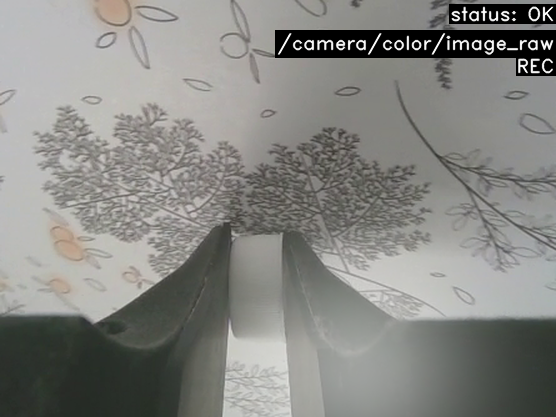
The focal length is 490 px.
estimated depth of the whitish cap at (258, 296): 0.136 meters
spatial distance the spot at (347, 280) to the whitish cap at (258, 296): 0.035 meters
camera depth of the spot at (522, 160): 0.120 meters
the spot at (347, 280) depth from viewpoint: 0.158 meters
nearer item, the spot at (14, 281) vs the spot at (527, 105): the spot at (527, 105)
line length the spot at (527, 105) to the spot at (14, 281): 0.194 meters
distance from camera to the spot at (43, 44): 0.127 meters
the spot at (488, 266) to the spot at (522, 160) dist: 0.036 meters
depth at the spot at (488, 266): 0.142 meters
